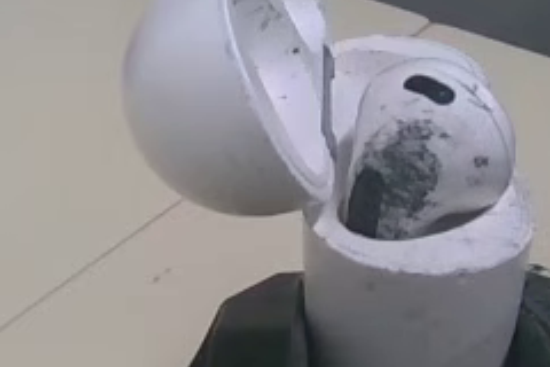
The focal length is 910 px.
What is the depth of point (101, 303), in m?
0.32
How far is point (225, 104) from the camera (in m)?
0.07
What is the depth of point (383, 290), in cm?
7.2
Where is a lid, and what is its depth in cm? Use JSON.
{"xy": [228, 67], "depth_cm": 6.7}
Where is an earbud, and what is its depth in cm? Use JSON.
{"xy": [431, 164], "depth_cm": 7.1}
